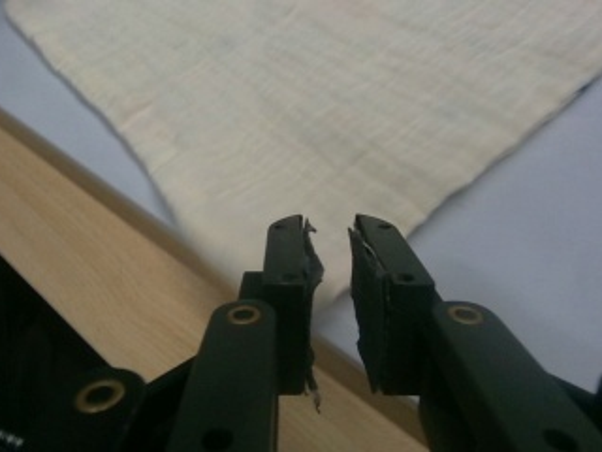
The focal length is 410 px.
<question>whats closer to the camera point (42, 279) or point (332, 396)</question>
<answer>Point (332, 396)</answer>
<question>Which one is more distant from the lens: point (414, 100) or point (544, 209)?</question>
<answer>Point (414, 100)</answer>
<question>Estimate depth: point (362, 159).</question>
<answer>About 18.2 cm</answer>
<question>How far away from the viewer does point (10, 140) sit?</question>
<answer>About 21.9 cm</answer>
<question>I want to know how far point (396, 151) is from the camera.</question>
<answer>About 18.1 cm</answer>
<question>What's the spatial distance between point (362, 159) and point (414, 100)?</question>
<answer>About 4.5 cm</answer>
